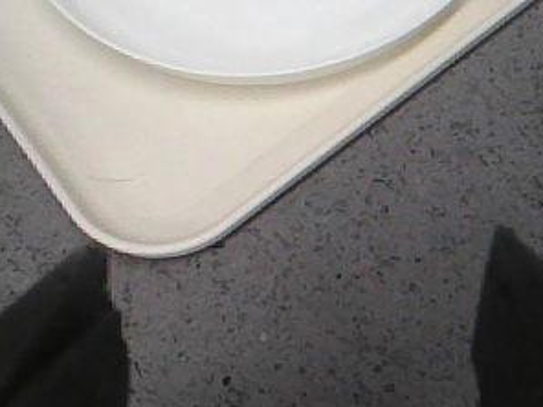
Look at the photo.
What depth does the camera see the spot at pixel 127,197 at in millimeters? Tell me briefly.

Depth: 292 mm.

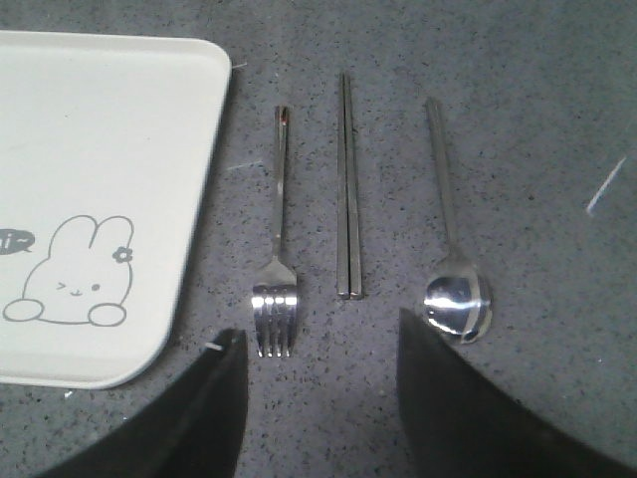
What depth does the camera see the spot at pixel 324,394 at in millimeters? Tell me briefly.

Depth: 248 mm.

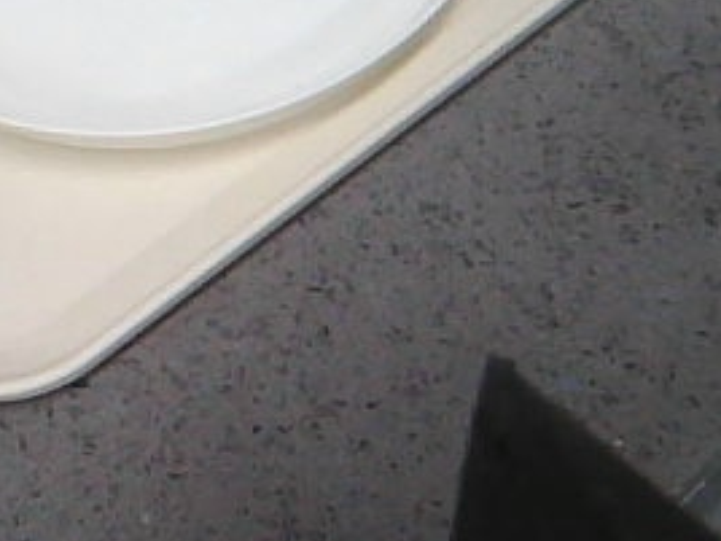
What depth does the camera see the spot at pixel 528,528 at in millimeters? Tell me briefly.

Depth: 107 mm.

